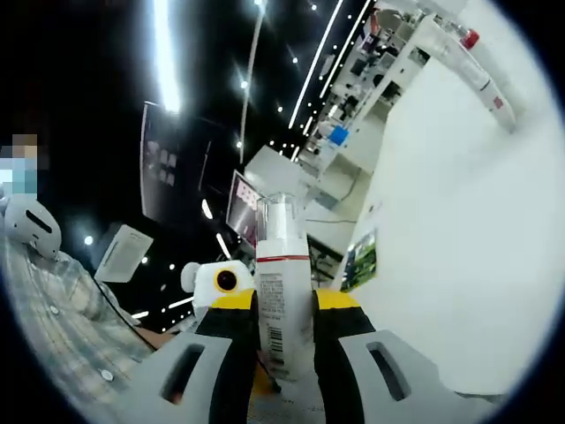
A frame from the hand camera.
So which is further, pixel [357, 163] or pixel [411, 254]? pixel [357, 163]
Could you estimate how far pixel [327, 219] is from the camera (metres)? 2.10 m
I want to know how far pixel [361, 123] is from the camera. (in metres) 2.27 m
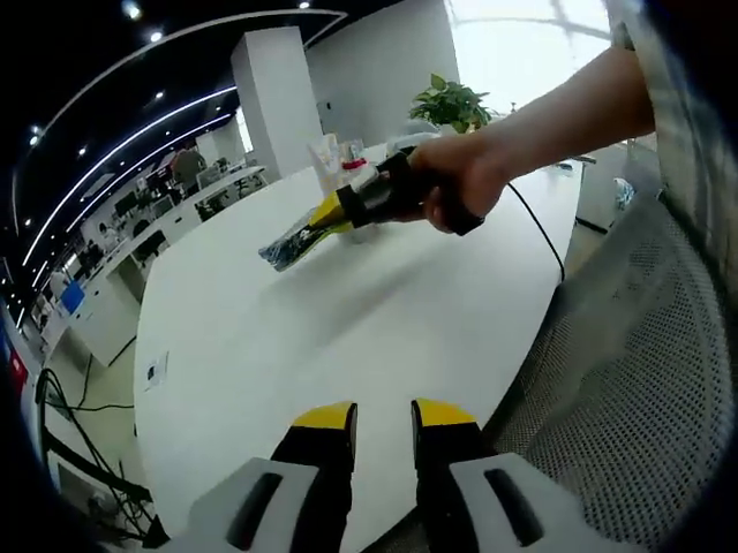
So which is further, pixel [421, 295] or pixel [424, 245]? pixel [424, 245]
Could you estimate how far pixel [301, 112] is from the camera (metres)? 2.17 m
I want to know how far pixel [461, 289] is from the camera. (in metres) 0.28 m
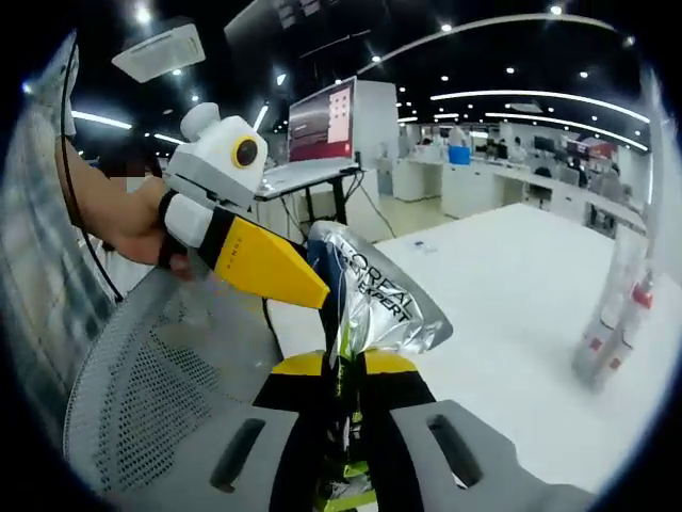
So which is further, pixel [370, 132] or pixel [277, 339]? pixel [370, 132]
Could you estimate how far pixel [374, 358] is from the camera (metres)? 0.09 m
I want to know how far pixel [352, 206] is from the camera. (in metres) 2.04 m
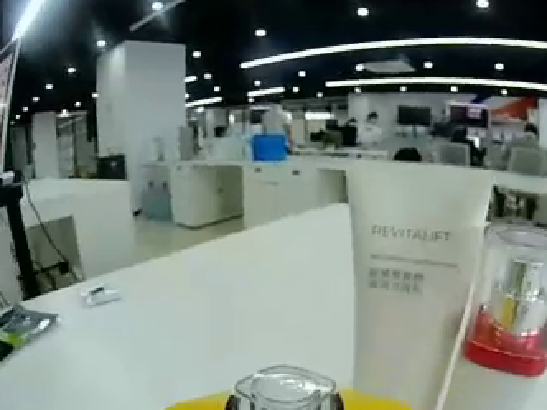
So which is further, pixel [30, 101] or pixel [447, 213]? pixel [30, 101]
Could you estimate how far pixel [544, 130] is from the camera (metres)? 4.32 m
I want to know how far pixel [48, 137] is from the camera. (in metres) 4.99 m
